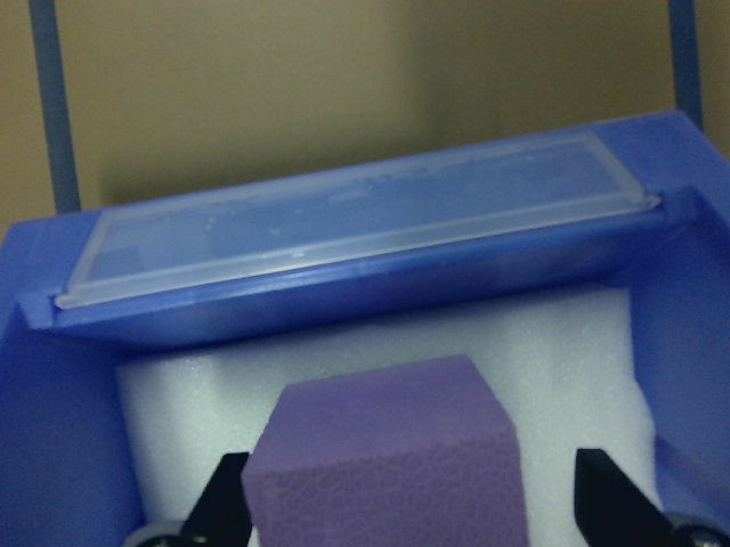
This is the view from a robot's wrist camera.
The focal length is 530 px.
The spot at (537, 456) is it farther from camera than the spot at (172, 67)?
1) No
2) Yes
1

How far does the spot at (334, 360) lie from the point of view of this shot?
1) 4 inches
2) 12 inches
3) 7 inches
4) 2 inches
3

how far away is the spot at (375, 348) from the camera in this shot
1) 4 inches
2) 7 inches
2

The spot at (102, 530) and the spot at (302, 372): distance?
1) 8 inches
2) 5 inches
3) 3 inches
3

